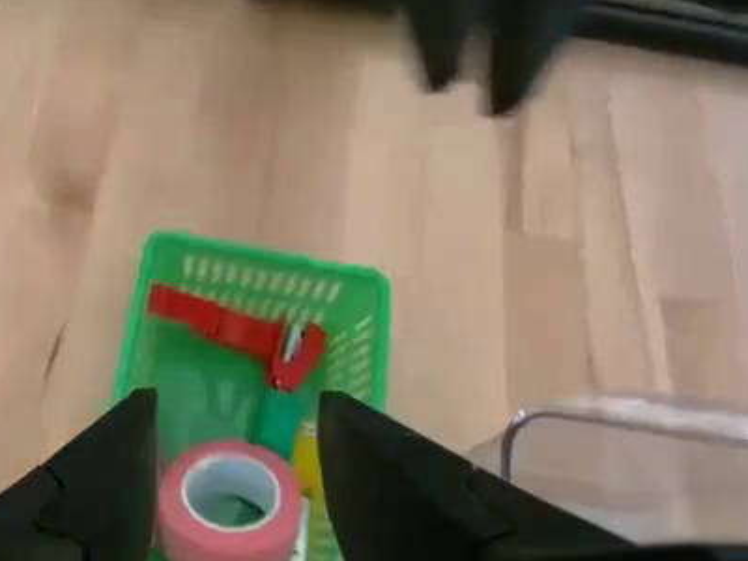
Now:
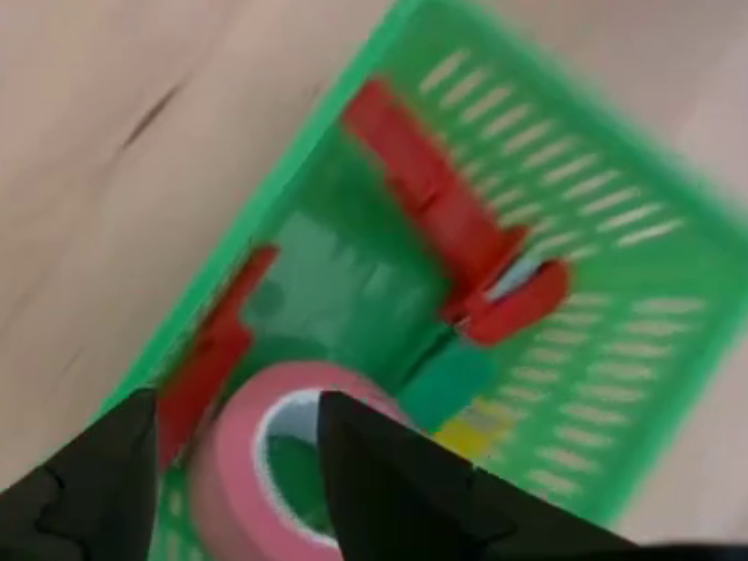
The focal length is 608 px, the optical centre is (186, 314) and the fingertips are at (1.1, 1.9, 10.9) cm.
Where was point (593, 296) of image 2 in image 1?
[338, 333]
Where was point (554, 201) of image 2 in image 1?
[285, 297]
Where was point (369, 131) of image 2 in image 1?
[168, 310]
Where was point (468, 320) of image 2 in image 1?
[279, 379]
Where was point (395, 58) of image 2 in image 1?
[157, 270]
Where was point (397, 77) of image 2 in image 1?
[168, 278]
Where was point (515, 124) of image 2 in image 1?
[236, 273]
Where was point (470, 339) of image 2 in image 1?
[283, 390]
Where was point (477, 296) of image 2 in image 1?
[278, 363]
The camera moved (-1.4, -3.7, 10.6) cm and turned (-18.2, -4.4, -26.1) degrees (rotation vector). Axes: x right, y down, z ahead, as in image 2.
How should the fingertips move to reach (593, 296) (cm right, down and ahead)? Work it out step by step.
Match in image 1: (338, 333)
Lens distortion: small
Corrected for the turn = (338, 333) rotated by (18.2, 4.4, 26.1) degrees = (411, 221)
Parallax in x = 411 - 593 = -182 px
Pixels from centre = 411 - 186 = 225 px
Depth = (focal length × move right - pixels from centre × move ahead) / parallax = (608 × (-1.4) - 225 × 10.6) / (-182) = (-851.2 - 2385) / (-182) = -3236.2 / (-182) = 17.8 cm
Right of the camera ≈ 12.1 cm
Down from the camera ≈ -0.5 cm
From the fingertips = (right, down, depth) - fingertips = (12.1, -0.5, 17.8) - (1.1, 1.9, 10.9) = (11.0, -2.4, 6.9) cm
Between the fingers? no
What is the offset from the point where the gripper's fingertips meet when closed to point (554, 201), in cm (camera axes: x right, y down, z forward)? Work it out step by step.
Match in image 1: (285, 297)
Lens distortion: small
Corrected for the turn = (285, 297) rotated by (18.2, 4.4, 26.1) degrees = (381, 161)
Parallax in x = 381 - 554 = -173 px
Pixels from centre = 381 - 186 = 195 px
Depth = (focal length × move right - pixels from centre × move ahead) / parallax = (608 × (-1.4) - 195 × 10.6) / (-173) = (-851.2 - 2067) / (-173) = -2918.2 / (-173) = 16.9 cm
Right of the camera = (x - centre x) × depth / focal length = (554 - 186) × 16.9 / 608 = 10.2 cm
Down from the camera = (y - centre y) × depth / focal length = (201 - 314) × 16.9 / 608 = -3.1 cm
From the fingertips = (right, down, depth) - fingertips = (10.2, -3.1, 16.9) - (1.1, 1.9, 10.9) = (9.1, -5.0, 6.0) cm
Between the fingers? no
